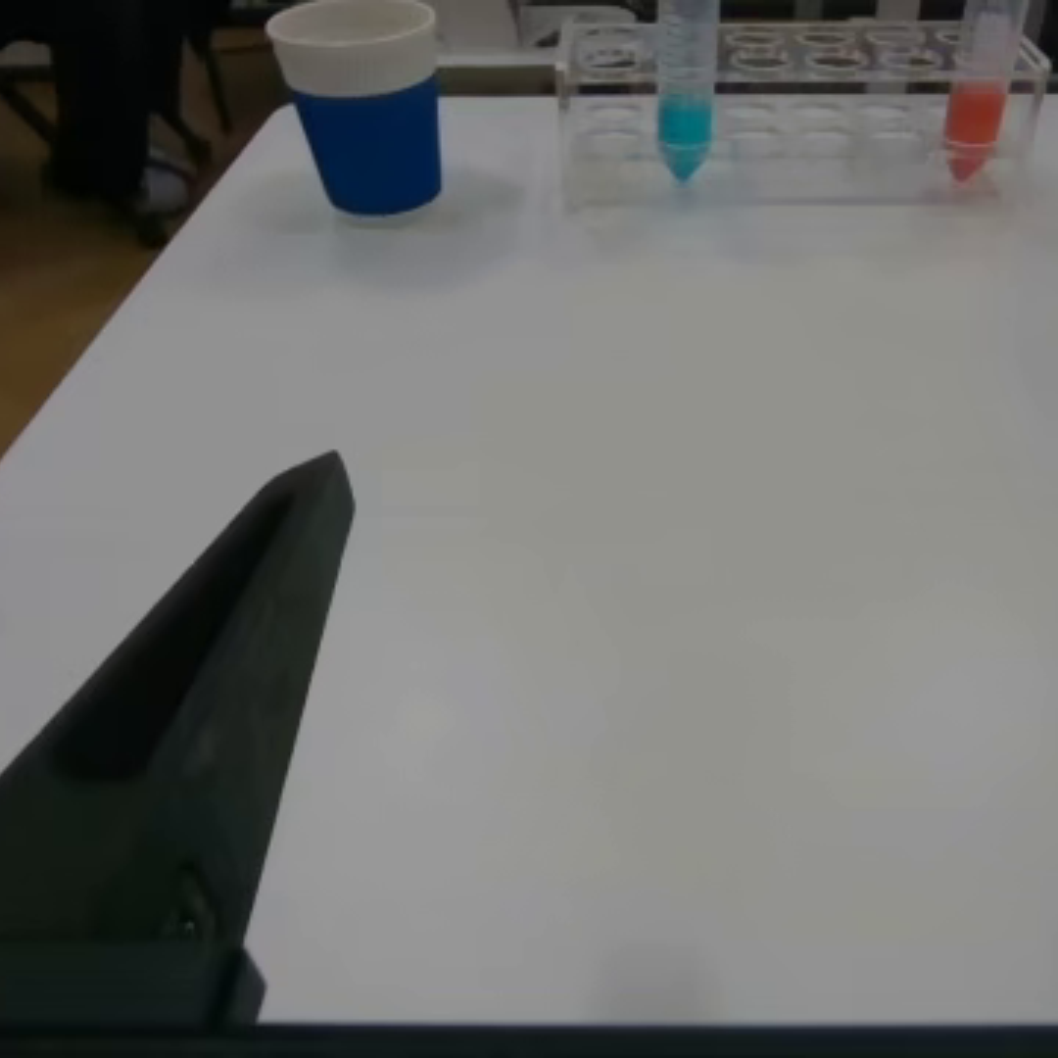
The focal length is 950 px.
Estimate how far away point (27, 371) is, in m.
1.658
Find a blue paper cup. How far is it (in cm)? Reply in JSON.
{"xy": [354, 45], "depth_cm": 41.1}
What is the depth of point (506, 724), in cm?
26.7
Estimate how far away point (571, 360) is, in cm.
39.7
